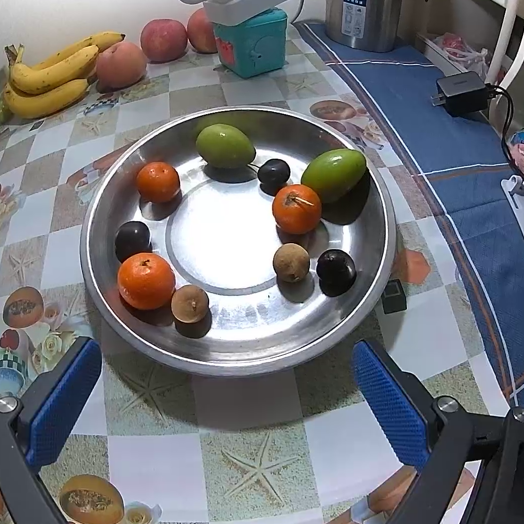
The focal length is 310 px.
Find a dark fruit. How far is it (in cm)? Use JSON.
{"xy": [132, 237], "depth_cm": 22.9}
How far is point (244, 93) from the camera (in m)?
0.333
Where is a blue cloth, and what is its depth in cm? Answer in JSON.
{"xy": [455, 160], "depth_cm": 25.2}
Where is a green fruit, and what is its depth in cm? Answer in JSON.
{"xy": [332, 174], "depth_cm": 21.5}
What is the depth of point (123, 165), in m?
0.257
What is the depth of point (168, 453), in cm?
16.8
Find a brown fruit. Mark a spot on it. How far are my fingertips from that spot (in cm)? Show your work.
Where the fingertips would meet: at (226, 337), depth ≈ 12.9 cm
Brown fruit: at (291, 259), depth ≈ 20.0 cm
Ahead = object depth − fingertip depth = 20.0 − 12.9 = 7.1 cm
Right of the fingertips ≈ 4.3 cm
Down from the fingertips ≈ -3.2 cm
Straight-line distance = √(ahead² + right² + down²) = √(7.1² + 4.3² + (-3.2)²) = 8.9 cm
